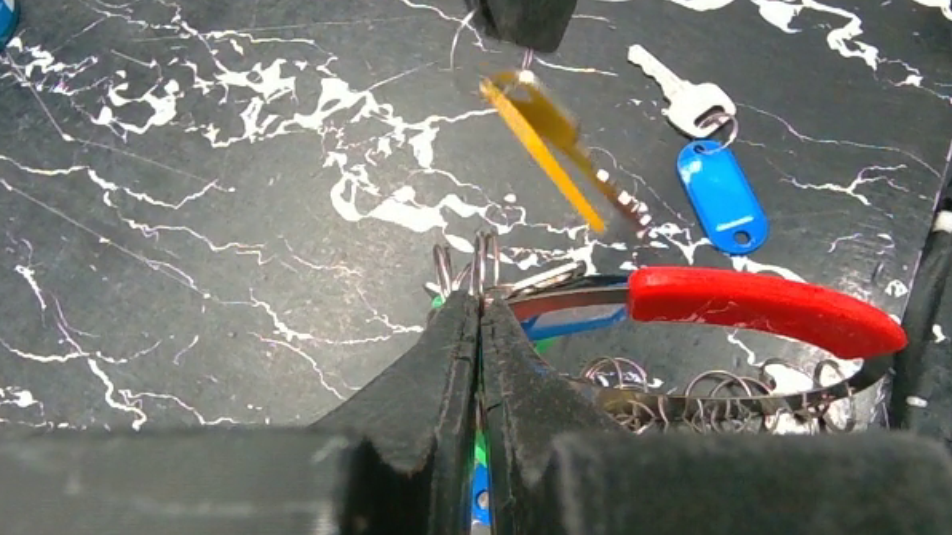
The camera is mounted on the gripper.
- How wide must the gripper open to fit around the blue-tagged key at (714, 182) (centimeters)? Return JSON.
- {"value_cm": 2.2}
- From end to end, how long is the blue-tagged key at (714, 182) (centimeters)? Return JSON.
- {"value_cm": 4.7}
